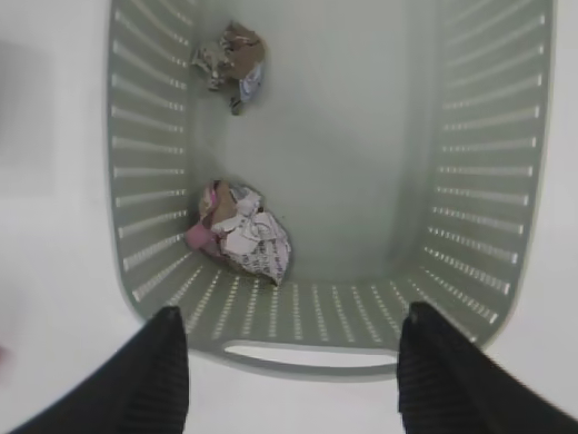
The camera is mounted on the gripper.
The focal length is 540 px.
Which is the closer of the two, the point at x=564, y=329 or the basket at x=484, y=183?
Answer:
the basket at x=484, y=183
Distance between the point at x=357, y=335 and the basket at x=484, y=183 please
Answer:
8.5 cm
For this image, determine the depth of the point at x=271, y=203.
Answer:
28.5 cm
